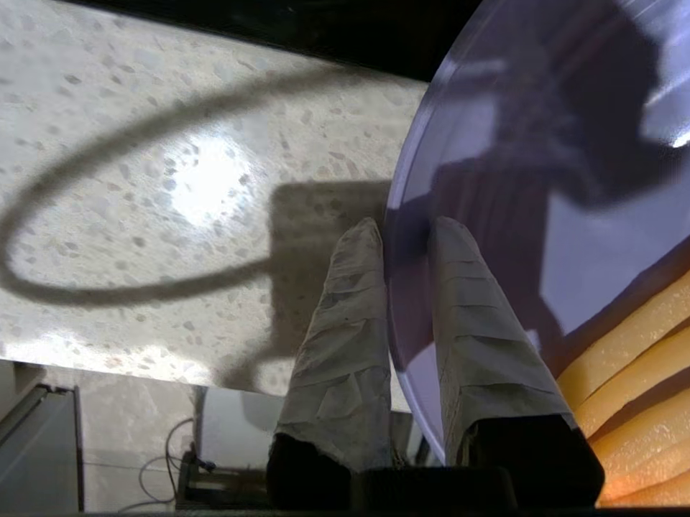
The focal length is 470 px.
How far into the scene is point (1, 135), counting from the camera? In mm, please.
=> roughly 119 mm
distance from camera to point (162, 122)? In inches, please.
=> roughly 4.7 in
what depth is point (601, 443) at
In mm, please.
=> roughly 147 mm
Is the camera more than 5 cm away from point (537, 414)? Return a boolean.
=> true
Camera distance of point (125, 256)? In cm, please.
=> roughly 13.2 cm
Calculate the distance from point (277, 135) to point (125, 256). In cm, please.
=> roughly 5.5 cm
